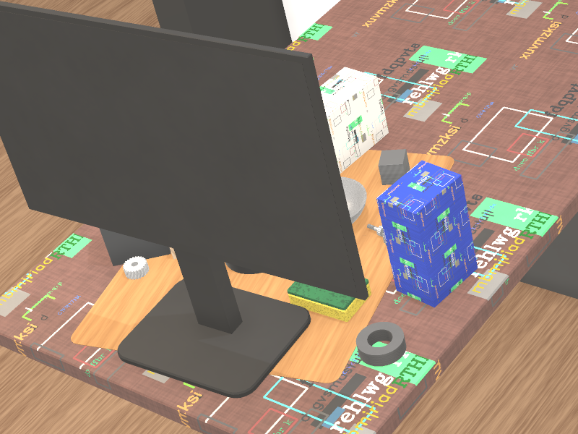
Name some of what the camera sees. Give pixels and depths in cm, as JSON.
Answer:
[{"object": "monitor", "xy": [183, 176], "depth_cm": 173.4}, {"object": "block", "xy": [393, 166], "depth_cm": 208.1}]

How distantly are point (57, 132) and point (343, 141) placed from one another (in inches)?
18.79

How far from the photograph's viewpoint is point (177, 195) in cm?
176.5

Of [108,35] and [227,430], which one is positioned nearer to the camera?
[108,35]

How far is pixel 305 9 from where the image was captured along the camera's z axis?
3447mm

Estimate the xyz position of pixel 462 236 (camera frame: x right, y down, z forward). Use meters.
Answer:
(0.220, 0.025, 1.873)

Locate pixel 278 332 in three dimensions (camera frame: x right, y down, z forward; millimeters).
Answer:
(-13, 147, 1889)

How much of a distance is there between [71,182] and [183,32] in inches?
14.56

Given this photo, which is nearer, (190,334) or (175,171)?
(175,171)

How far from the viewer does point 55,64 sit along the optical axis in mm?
1740

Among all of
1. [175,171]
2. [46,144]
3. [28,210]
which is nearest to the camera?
[175,171]

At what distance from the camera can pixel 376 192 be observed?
6.875 ft

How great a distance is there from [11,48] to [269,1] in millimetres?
1724

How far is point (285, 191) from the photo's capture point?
1644 millimetres

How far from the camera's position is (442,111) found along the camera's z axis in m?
2.22

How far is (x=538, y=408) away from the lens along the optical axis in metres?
2.86

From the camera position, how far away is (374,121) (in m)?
2.17

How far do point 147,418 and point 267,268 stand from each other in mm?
1391
